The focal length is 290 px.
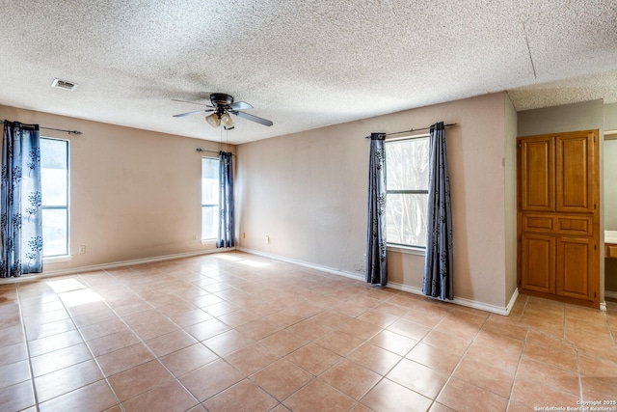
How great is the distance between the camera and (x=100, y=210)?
4980 mm

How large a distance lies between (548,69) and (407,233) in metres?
2.37

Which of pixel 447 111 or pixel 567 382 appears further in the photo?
pixel 447 111

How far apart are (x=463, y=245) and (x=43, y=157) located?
6.22 m

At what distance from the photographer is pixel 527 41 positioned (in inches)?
87.3

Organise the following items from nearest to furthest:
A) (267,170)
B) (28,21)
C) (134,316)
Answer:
(28,21), (134,316), (267,170)

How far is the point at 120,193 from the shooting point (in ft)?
17.0

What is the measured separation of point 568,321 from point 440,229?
1.55m

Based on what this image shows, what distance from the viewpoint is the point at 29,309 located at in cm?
325

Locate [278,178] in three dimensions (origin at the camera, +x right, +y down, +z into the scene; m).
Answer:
(-0.62, -0.57, 5.91)

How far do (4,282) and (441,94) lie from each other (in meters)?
6.39

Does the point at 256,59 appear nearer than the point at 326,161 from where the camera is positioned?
Yes

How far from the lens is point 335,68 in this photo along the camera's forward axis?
2750mm

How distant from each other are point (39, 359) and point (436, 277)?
156 inches

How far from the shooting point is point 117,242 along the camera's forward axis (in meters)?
5.18

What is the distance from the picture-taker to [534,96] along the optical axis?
11.1 ft

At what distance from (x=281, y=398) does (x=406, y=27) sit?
2679 millimetres

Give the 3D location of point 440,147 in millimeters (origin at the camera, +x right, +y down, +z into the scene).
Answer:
(1620, -724, 3551)

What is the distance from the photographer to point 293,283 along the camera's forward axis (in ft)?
14.3

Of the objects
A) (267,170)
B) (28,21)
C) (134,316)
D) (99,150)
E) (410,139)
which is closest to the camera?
(28,21)

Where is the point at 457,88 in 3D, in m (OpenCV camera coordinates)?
(1.64, -1.29, 3.17)

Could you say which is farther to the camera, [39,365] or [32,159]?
[32,159]

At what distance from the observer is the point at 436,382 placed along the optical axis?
205cm
